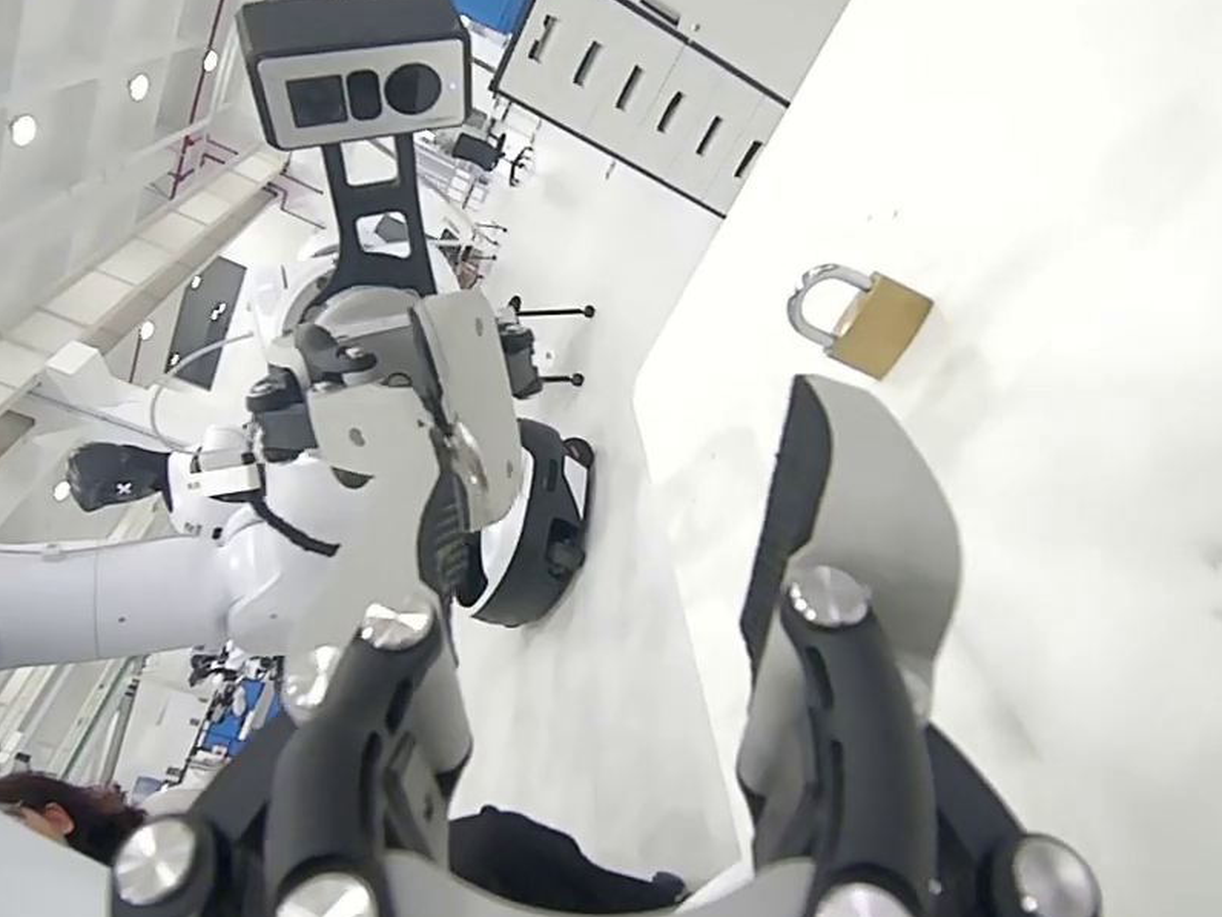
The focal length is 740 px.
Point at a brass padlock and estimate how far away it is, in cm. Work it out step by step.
Pixel: (875, 321)
Edge pixels: (833, 358), (876, 272)
Span in the image = sqrt((876 - 833)**2 + (358 - 272)**2) = 96 px
Real span ~ 4.1 cm
Depth = focal length * real span / span in the image = 740 * 4.1 / 96 = 31.6 cm
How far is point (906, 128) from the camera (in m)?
0.392
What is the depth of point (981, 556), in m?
0.254
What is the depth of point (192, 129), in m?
5.722
